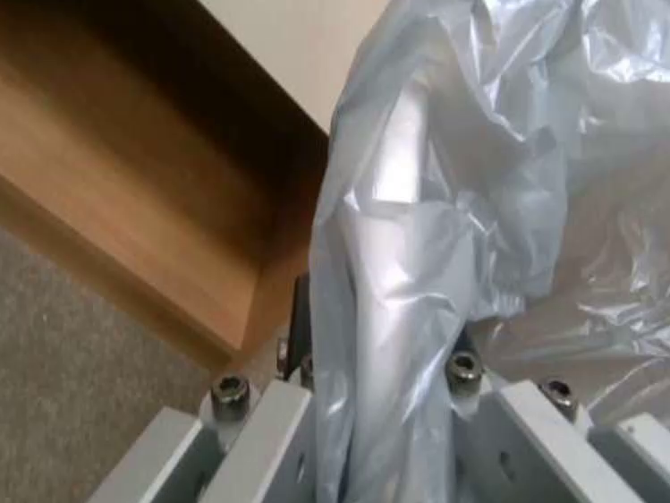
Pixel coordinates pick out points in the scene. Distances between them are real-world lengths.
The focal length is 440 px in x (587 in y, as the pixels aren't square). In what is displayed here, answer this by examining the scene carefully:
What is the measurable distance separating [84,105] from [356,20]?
0.313m

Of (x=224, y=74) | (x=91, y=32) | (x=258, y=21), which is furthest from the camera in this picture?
(x=224, y=74)

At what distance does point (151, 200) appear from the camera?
435mm

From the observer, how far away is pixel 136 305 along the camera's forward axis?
0.421 meters

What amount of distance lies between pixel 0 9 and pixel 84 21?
0.260 ft

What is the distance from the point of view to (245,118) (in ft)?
1.943

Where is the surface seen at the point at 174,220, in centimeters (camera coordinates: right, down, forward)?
(-16.5, -2.4, 44.4)

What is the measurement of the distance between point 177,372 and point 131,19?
0.326m

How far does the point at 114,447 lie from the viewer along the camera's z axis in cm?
37.6

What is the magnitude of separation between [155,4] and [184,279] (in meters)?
0.298

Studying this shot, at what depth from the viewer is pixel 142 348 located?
0.428 metres

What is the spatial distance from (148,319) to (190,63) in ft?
0.879

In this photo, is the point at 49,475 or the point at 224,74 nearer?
the point at 49,475

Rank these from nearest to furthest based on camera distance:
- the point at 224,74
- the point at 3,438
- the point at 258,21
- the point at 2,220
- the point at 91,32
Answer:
the point at 258,21
the point at 3,438
the point at 2,220
the point at 91,32
the point at 224,74

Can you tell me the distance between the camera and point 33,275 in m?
0.390

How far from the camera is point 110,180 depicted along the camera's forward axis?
41.3 centimetres

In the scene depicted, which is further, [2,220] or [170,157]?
[170,157]

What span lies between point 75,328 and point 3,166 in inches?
4.68

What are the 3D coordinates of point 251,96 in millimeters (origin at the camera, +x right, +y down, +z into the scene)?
(-116, -162, 606)

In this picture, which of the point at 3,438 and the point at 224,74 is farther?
the point at 224,74

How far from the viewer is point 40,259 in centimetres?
39.8

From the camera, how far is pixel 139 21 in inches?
20.79

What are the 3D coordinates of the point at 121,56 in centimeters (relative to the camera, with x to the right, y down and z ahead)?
(-24.1, -16.4, 48.5)
